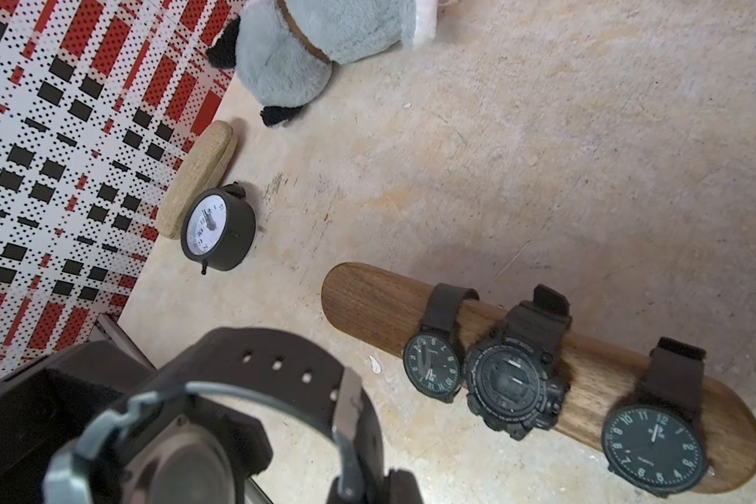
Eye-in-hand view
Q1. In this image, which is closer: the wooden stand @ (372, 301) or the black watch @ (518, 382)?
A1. The black watch is closer.

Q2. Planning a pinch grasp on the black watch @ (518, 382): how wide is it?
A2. I'd say 4.6 cm.

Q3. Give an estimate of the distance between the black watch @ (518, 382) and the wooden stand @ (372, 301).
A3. It comes to 10.9 cm.

